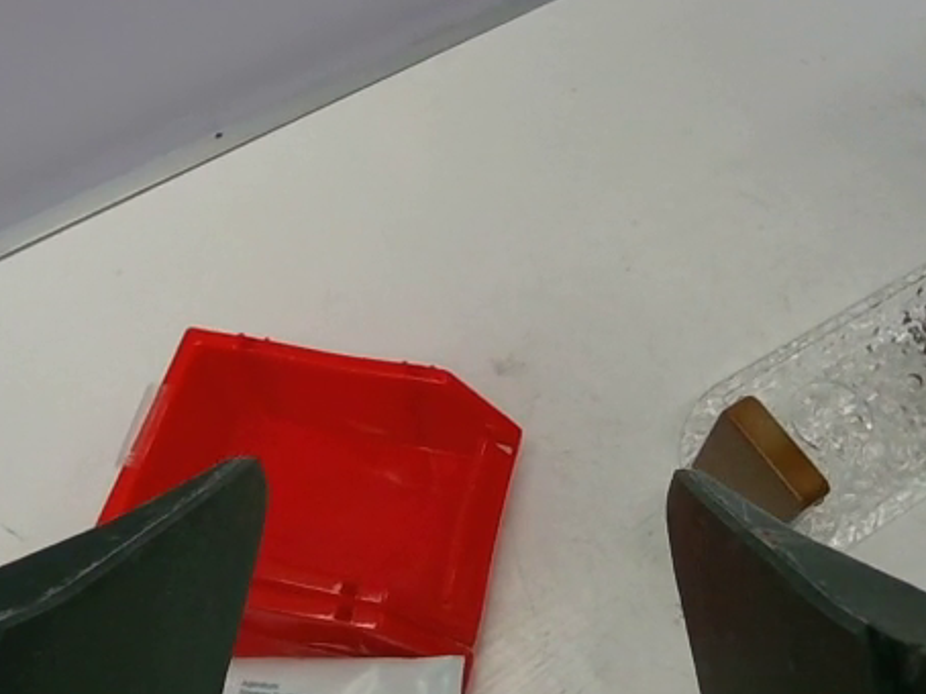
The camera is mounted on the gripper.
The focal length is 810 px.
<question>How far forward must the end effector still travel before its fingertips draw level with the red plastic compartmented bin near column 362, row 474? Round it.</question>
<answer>Approximately 17cm.</answer>
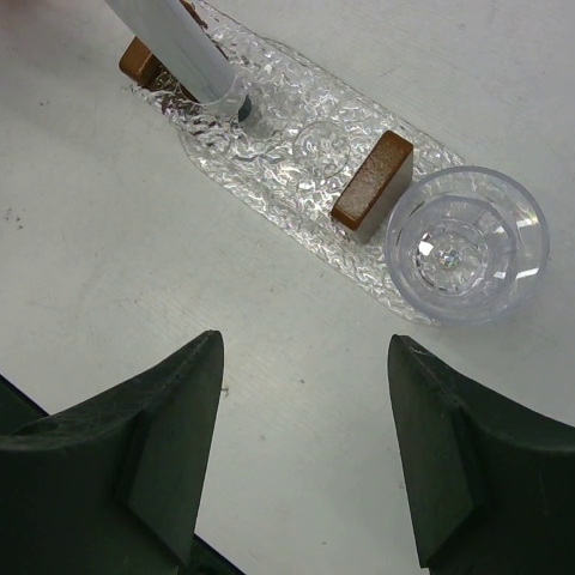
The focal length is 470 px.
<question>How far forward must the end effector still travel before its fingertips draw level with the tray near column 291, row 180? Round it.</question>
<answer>Approximately 21cm.</answer>
